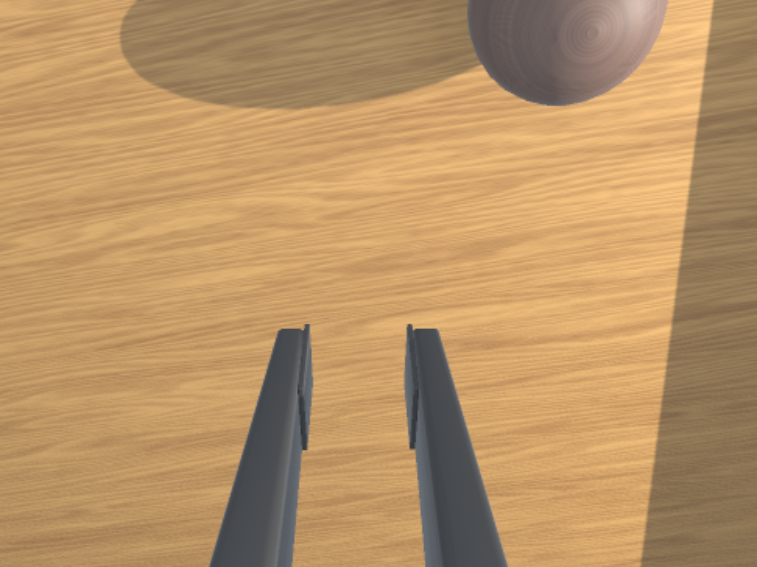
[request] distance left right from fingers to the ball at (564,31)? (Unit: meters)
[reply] 0.064 meters right.
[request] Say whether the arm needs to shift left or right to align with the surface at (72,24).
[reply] Left.
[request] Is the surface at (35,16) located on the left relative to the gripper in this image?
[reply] Yes.
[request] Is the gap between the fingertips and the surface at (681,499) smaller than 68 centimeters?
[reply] Yes.
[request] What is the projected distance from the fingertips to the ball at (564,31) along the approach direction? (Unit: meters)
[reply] 0.107 meters.
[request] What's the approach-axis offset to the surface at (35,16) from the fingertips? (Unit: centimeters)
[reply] 17.3 centimeters.
